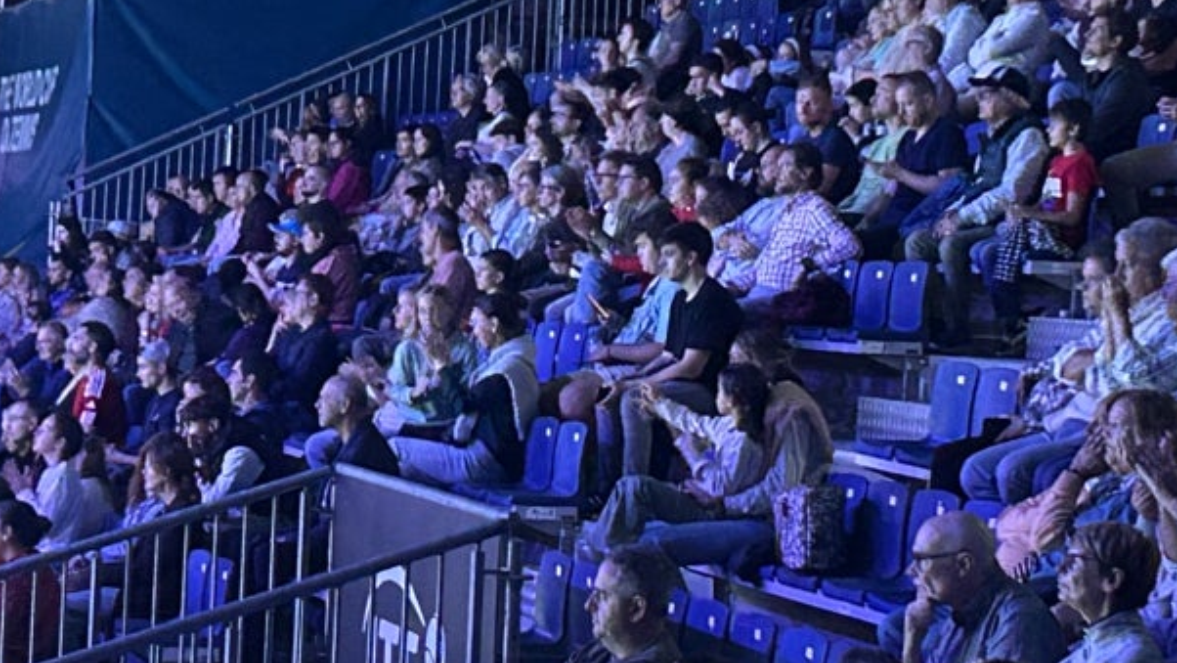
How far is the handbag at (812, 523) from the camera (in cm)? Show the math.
Edge pixels: (809, 485), (809, 575)
Physical size ~ 23.2 cm
Apparent size = 575 - 485 = 90 px
Focal length ~ 2990 px
Depth = focal length * physical size / apparent size = 2990 * 23.2 / 90 = 770.8 cm
